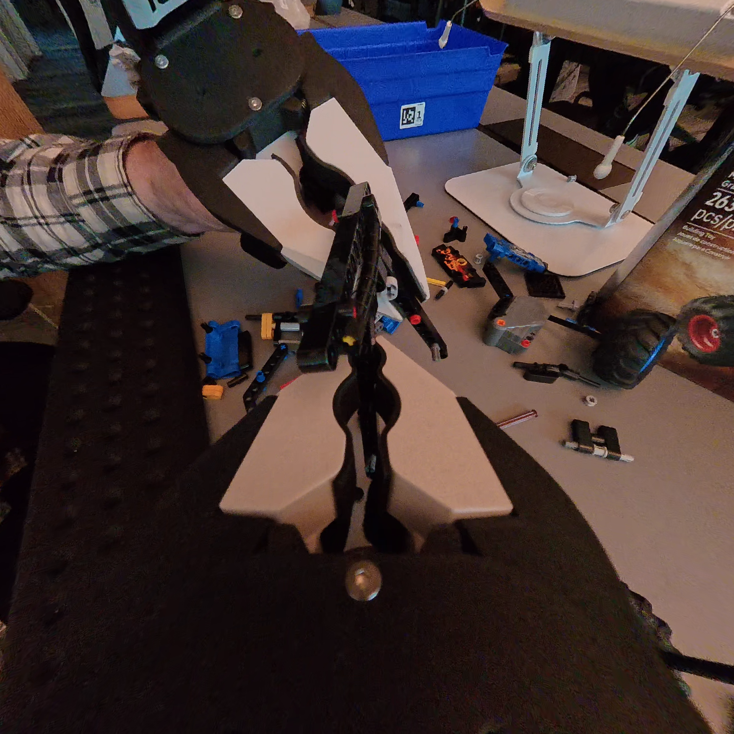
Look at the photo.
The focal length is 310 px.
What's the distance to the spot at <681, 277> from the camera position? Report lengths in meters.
Its depth is about 0.204 m.
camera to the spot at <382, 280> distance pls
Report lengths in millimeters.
Somewhere near 139 mm.
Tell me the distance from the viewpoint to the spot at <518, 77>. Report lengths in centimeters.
That's 223.1 cm.
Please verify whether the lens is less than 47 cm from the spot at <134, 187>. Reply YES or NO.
YES
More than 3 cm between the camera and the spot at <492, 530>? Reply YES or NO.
YES
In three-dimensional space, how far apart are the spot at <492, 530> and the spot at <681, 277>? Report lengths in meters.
Straight line: 0.251 m.
